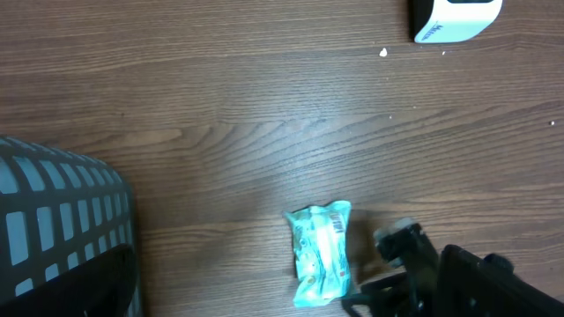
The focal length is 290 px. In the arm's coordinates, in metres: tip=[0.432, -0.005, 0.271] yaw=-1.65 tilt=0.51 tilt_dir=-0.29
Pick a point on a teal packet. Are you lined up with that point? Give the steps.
Teal packet: at (318, 223)
Where the gripper would land: (257, 193)
Gap right in the image ≈ 0.075 m
Gap up in the image ≈ -0.035 m
Image right, in the arm's axes = (cos(yaw), sin(yaw)) = (cos(-1.65), sin(-1.65)) = (-0.079, -0.997)
Image up, in the arm's axes = (-sin(yaw), cos(yaw)) = (0.997, -0.079)
Move = gap right × image right + gap up × image up = 0.075 × (-0.079, -0.997) + (-0.035) × (0.997, -0.079) = (-0.041, -0.072) m
Target = tip + move = (0.432, -0.005) + (-0.041, -0.072) = (0.391, -0.077) m
Length of the move = √((-0.041)² + (-0.072)²) = 0.083 m
Lined up (within 0.02 m)? 0.083 ≥ 0.02, so no
